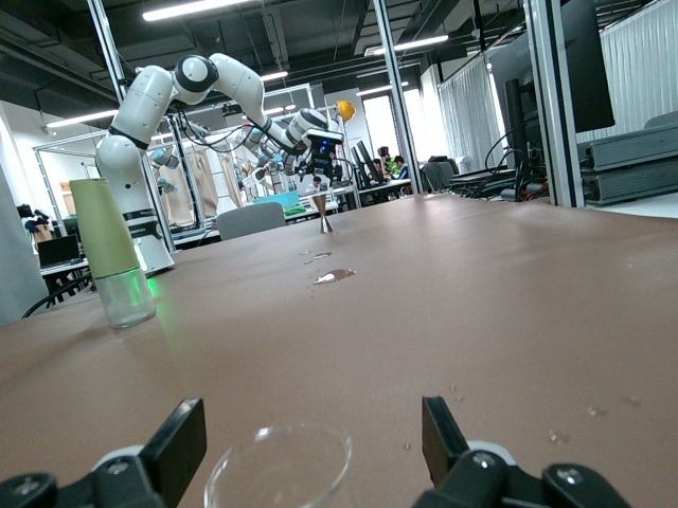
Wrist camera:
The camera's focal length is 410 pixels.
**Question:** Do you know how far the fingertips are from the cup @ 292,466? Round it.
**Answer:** 3 inches.

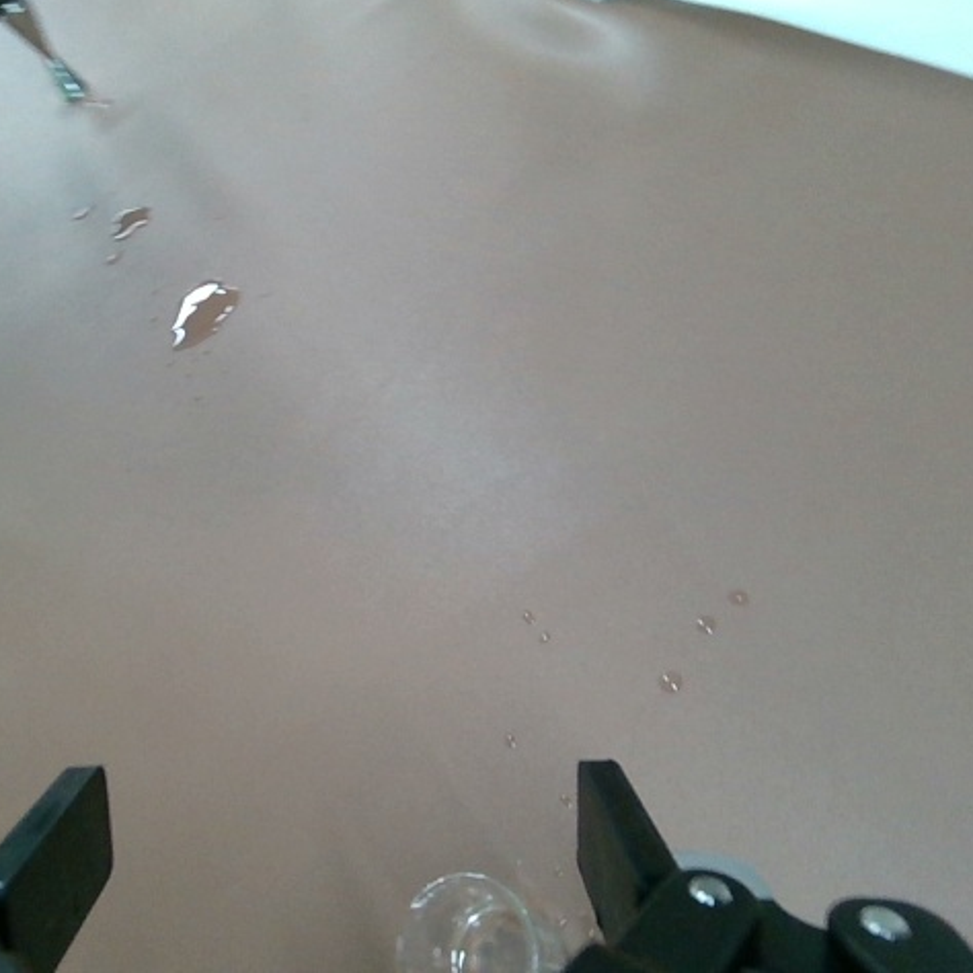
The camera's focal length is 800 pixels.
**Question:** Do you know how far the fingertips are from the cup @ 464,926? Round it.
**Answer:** 8 inches.

